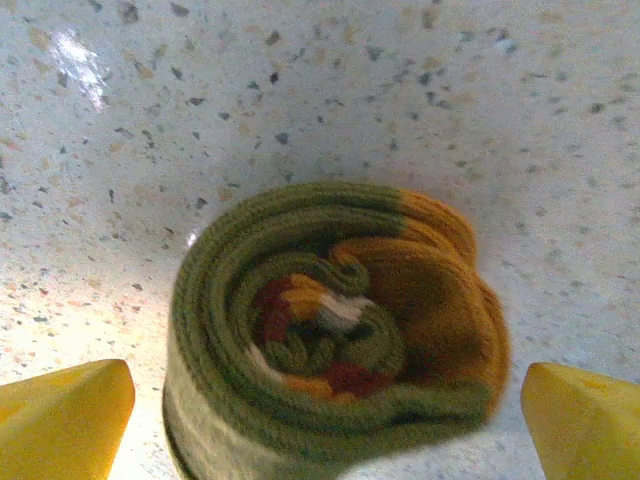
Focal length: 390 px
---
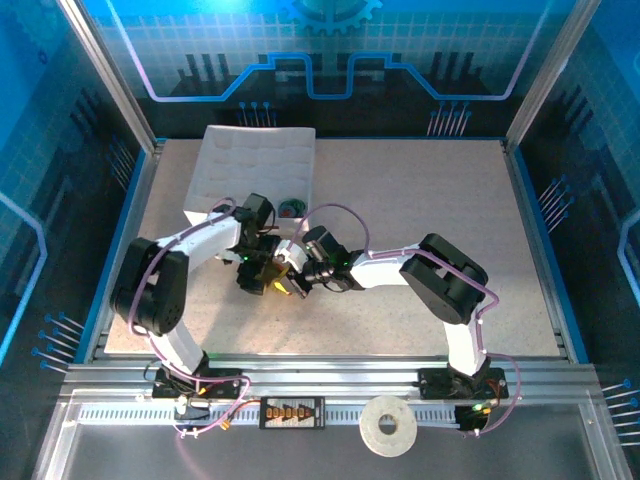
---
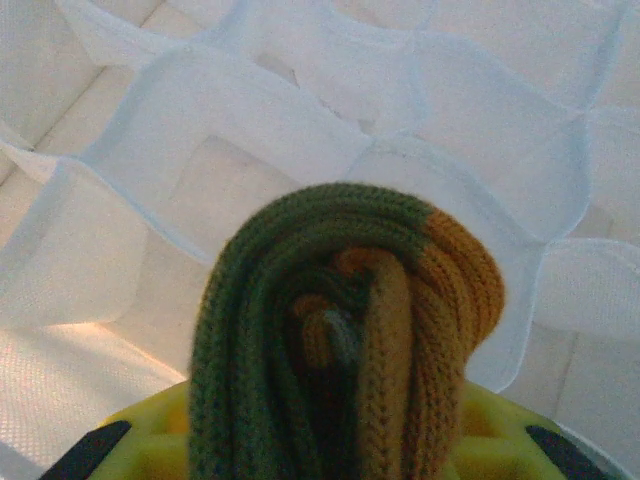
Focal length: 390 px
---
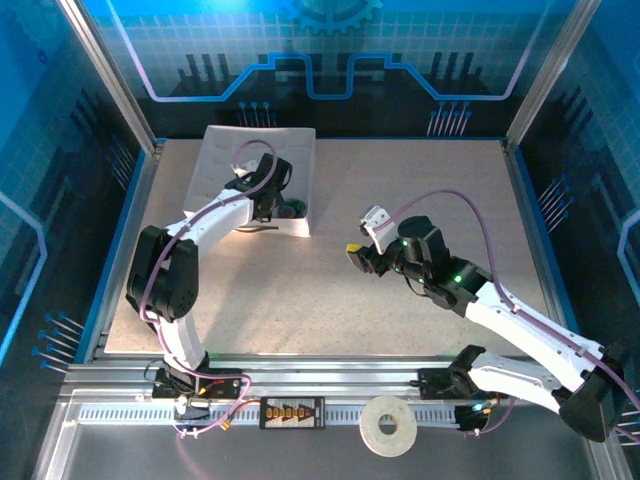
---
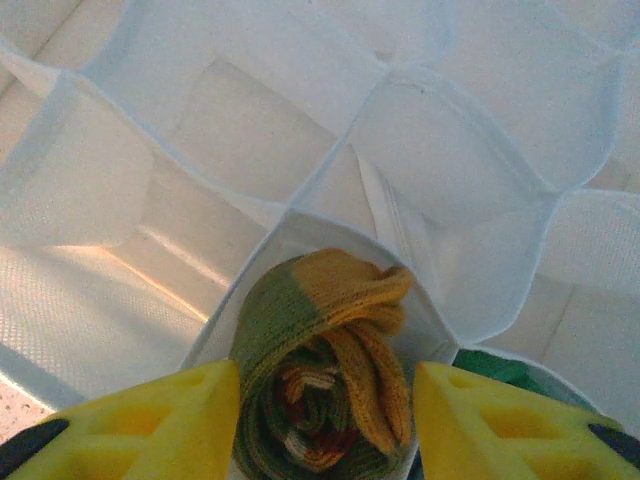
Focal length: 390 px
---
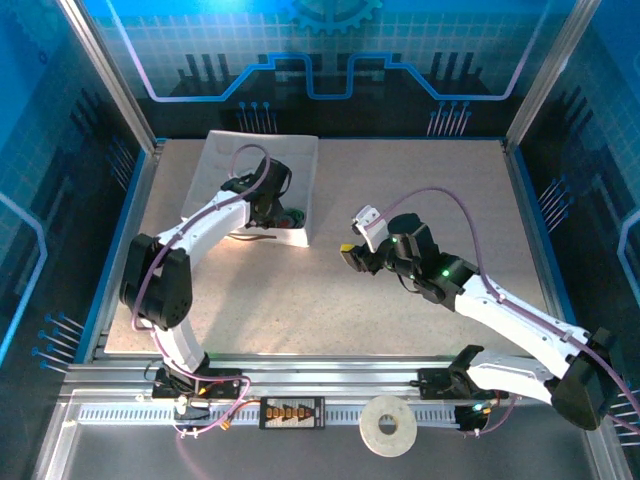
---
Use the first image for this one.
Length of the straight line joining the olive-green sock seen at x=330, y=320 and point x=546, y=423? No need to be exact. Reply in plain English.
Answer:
Straight-line distance, the olive-green sock seen at x=330, y=320 to point x=546, y=423: 0.05 meters.
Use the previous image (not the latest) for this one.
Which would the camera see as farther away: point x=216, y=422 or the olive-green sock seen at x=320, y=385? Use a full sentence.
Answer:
Of point x=216, y=422 and the olive-green sock seen at x=320, y=385, the one with the larger depth is the olive-green sock seen at x=320, y=385.
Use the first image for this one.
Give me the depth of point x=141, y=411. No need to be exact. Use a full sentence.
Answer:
The camera is separated from point x=141, y=411 by 0.15 meters.
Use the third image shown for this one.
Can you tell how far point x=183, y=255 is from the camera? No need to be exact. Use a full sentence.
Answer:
Looking through the camera, point x=183, y=255 is about 0.21 meters away.
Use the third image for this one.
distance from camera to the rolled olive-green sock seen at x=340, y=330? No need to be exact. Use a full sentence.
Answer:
From the lens, the rolled olive-green sock seen at x=340, y=330 is about 0.06 meters away.
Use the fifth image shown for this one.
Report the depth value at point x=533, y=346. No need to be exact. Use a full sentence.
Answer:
The estimated depth of point x=533, y=346 from the camera is 0.21 meters.
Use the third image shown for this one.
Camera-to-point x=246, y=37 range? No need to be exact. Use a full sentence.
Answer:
Measured from the camera, point x=246, y=37 is 0.17 meters away.
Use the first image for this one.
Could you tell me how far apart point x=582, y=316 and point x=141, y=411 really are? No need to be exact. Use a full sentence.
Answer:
A straight line from point x=582, y=316 to point x=141, y=411 would be 0.16 meters long.
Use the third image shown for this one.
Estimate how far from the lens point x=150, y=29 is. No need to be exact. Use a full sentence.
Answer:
From where the picture was taken, point x=150, y=29 is about 0.23 meters away.
